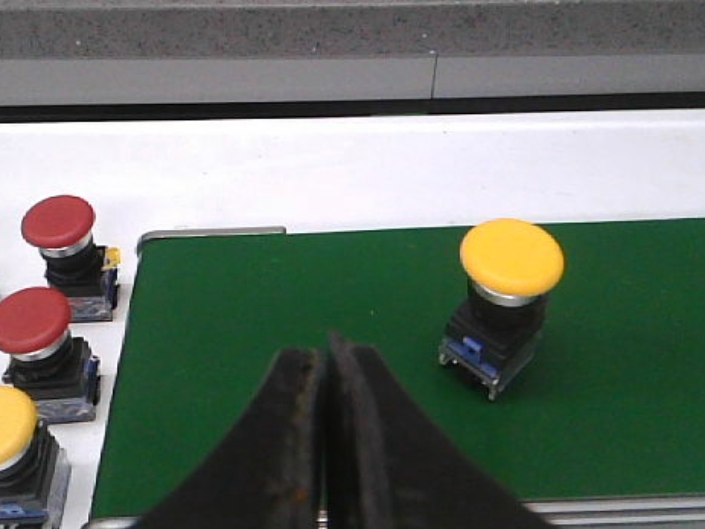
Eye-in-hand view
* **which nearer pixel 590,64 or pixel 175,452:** Pixel 175,452.
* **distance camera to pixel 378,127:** 561 mm.
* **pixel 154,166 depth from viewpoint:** 528 mm.
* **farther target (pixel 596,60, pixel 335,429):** Pixel 596,60.
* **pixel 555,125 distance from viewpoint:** 563 mm.
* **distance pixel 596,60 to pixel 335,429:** 505 mm.
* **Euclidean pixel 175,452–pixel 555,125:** 383 mm.
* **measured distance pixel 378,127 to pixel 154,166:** 168 mm.
